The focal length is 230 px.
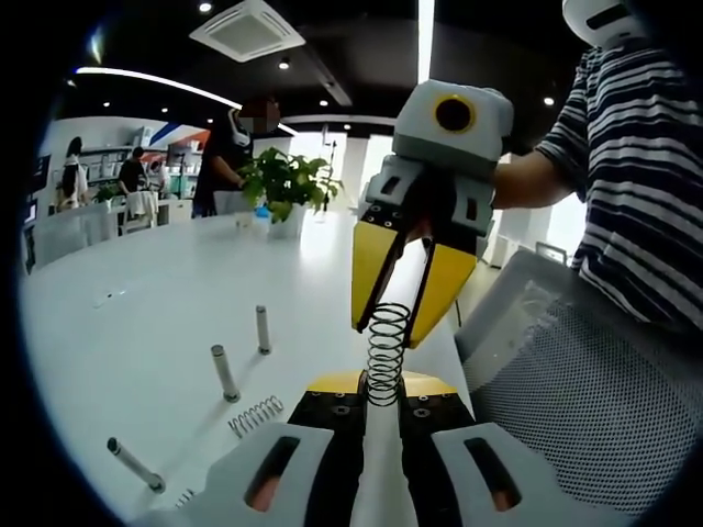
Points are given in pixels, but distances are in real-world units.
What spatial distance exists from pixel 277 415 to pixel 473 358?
0.265 meters

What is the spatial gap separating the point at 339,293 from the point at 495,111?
376 mm

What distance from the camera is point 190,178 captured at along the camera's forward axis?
3020mm

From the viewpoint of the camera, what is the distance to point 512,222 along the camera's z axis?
3.481 m

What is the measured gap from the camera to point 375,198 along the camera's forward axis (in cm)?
12.5

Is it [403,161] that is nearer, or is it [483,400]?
[403,161]

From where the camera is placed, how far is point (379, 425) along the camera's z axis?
0.560ft

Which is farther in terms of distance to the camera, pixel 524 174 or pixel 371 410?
pixel 524 174

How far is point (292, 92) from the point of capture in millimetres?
2849

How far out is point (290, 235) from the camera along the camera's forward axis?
0.770 metres

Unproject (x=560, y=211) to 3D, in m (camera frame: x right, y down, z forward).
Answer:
(2.771, -0.888, 2.531)

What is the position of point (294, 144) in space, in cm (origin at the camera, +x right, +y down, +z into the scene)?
(-159.4, -257.9, 402.1)

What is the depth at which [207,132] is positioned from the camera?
3.234 metres

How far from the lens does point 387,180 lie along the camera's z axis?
0.449 ft

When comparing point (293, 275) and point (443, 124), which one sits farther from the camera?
point (293, 275)

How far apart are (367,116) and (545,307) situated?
405.4cm

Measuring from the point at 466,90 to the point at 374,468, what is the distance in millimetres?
276
